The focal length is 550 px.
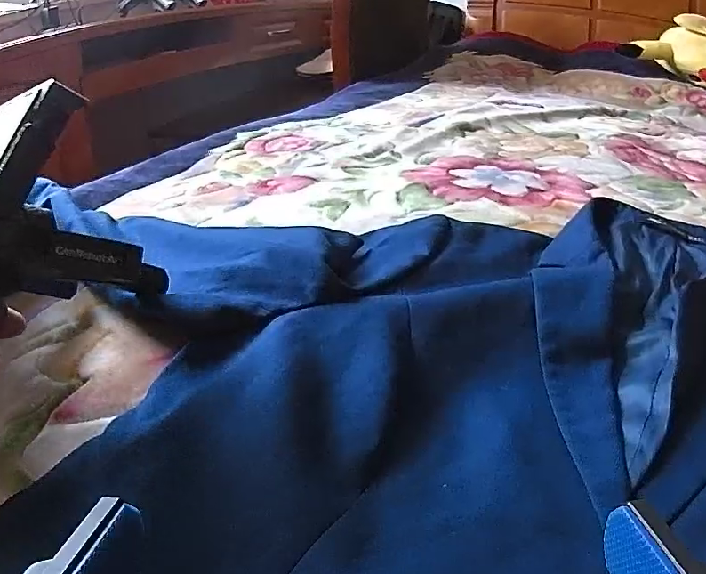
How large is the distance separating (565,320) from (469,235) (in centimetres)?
12.4

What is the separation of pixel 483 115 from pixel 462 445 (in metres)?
0.77

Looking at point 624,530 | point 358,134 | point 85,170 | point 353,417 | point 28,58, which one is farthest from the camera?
point 85,170

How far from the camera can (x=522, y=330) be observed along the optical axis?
29.3cm

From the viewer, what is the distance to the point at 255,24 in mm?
1465

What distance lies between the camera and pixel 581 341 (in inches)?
11.06

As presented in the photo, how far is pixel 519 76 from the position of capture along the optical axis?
1.24 m

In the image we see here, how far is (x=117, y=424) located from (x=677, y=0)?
1.73 metres

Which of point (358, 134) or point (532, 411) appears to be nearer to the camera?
point (532, 411)

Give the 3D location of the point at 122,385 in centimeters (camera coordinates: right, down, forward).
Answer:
(-13.1, 5.3, 28.7)

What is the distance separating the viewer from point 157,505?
0.20 metres

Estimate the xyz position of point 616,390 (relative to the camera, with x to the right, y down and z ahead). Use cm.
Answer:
(13.7, 5.1, 25.7)

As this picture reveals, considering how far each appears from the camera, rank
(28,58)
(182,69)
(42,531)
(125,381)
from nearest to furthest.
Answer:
(42,531)
(125,381)
(28,58)
(182,69)

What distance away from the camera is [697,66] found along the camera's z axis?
43.97 inches

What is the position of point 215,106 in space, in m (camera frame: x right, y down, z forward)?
(-0.395, -0.525, 1.487)

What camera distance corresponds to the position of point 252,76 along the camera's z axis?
1563 millimetres

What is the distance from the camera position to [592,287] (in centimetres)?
30.5

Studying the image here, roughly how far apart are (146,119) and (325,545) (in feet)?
4.48

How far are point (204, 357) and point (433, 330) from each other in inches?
4.87

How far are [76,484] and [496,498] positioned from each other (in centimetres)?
17.9

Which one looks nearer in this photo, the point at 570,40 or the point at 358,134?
the point at 358,134

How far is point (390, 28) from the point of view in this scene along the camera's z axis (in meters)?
1.26
